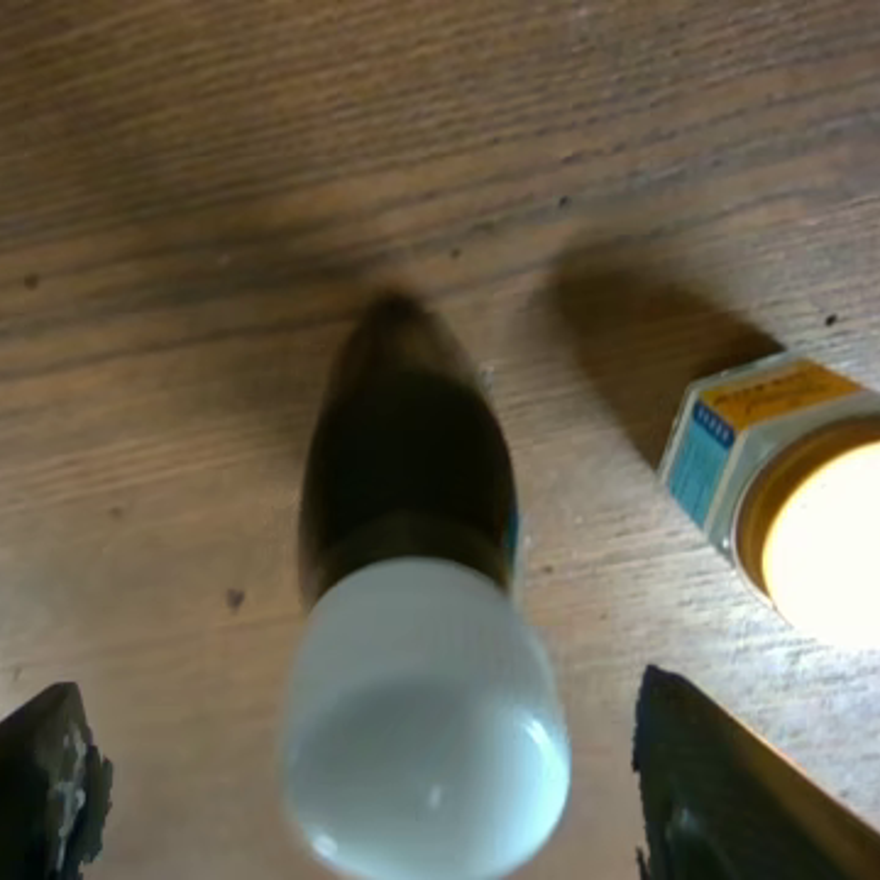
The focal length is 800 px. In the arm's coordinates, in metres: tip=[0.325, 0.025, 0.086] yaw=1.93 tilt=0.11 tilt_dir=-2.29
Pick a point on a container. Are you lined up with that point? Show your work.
Container: at (851, 512)
Where the gripper would land: (328, 728)
Offset right in the picture ≈ 0.082 m
Offset up in the picture ≈ 0.011 m
Picture right, in the arm's axes = (cos(yaw), sin(yaw)) = (cos(1.93), sin(1.93)) = (-0.352, 0.936)
Picture up, in the arm's axes = (-sin(yaw), cos(yaw)) = (-0.936, -0.352)
Move = offset right × picture right + offset up × picture up = 0.082 × (-0.352, 0.936) + 0.011 × (-0.936, -0.352) = (-0.039, 0.073) m
New position = tip + move = (0.325, 0.025) + (-0.039, 0.073) = (0.286, 0.098) m
Length of the move = √((-0.039)² + 0.073²) = 0.083 m
Lined up (within 0.02 m)? 0.083 ≥ 0.02, so no
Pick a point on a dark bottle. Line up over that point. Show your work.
Dark bottle: at (426, 749)
Where the gripper would land: (328, 728)
Offset right in the picture ≈ 0.010 m
Offset up in the picture ≈ 0.010 m (as if seen from straight overhead; perspective puts the point's pixel below the landing spot)
Picture right, in the arm's axes = (cos(yaw), sin(yaw)) = (cos(1.93), sin(1.93)) = (-0.352, 0.936)
Picture up, in the arm's axes = (-sin(yaw), cos(yaw)) = (-0.936, -0.352)
Move = offset right × picture right + offset up × picture up = 0.010 × (-0.352, 0.936) + 0.010 × (-0.936, -0.352) = (-0.013, 0.006) m
New position = tip + move = (0.325, 0.025) + (-0.013, 0.006) = (0.312, 0.031) m
Length of the move = √((-0.013)² + 0.006²) = 0.014 m
Lined up before the move (within 0.02 m)? 0.014 < 0.02, so yes
